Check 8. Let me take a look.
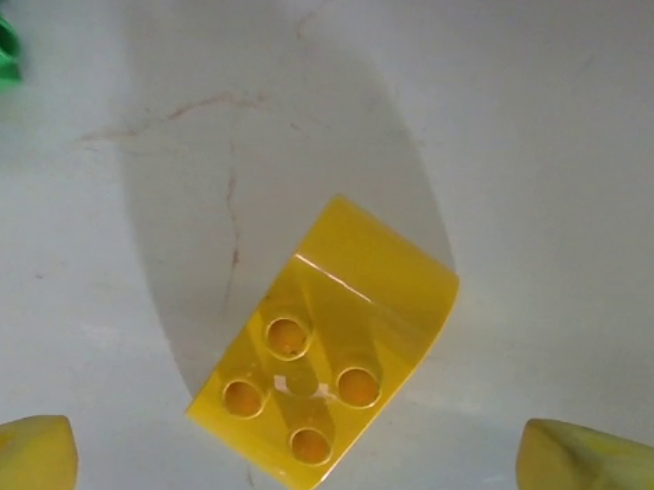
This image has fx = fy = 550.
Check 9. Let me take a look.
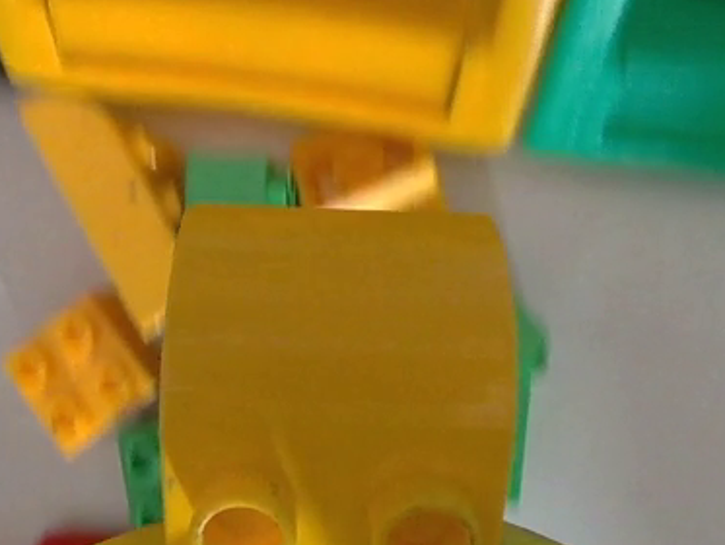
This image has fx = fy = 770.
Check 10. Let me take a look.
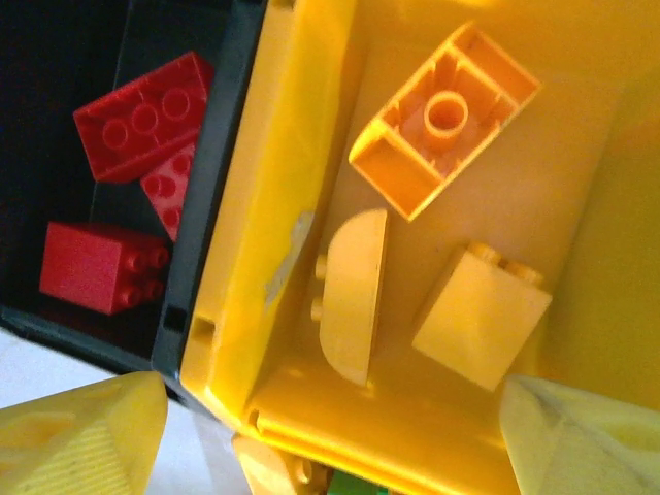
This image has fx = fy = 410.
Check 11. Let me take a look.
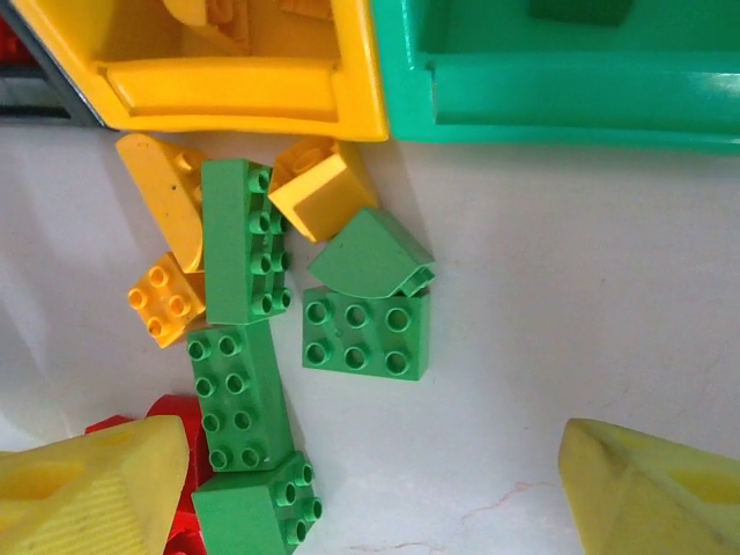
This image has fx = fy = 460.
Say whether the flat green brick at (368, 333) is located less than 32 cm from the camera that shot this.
yep

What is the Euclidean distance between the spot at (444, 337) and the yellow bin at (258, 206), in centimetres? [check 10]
about 7.9 cm

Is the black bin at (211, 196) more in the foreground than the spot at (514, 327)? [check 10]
yep

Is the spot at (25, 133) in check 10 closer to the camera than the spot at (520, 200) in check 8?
nope

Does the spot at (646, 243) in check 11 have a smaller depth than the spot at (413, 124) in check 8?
nope

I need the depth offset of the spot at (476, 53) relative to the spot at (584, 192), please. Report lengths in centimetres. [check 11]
about -3.6 cm

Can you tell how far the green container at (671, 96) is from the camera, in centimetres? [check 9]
about 16.0 cm

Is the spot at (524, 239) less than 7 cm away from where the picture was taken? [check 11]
nope

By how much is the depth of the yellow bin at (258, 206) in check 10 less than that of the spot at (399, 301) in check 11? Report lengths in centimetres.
6.1 cm

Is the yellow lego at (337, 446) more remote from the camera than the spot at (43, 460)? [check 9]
nope

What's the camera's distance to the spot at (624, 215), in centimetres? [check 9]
about 20.5 cm

